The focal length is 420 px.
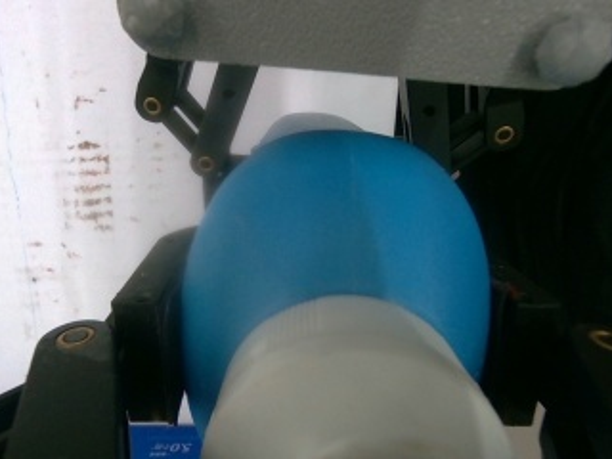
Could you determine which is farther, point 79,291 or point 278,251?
point 79,291

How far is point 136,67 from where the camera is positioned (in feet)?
1.067

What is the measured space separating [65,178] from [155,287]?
32.1cm

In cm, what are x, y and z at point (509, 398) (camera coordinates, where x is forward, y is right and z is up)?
(8.3, 3.9, -3.3)

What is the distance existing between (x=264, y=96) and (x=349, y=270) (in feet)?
0.933

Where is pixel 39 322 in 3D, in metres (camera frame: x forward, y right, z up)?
(0.369, -0.251, -0.087)

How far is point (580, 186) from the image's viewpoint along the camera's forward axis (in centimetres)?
40.7

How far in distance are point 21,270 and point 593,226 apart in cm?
52.5

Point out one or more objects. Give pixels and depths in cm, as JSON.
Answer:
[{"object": "pale cap", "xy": [356, 381], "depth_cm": 5.1}]

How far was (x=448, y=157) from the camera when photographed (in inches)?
6.16

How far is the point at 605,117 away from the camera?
1.280 feet

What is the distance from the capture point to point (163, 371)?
0.248 ft

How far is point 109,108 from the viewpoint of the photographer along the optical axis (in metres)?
0.330

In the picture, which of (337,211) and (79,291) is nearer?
(337,211)

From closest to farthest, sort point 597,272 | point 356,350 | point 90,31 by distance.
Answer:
point 356,350
point 90,31
point 597,272

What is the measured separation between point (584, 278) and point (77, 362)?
0.464m

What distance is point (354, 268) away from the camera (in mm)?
70

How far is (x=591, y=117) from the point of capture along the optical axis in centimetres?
39.6
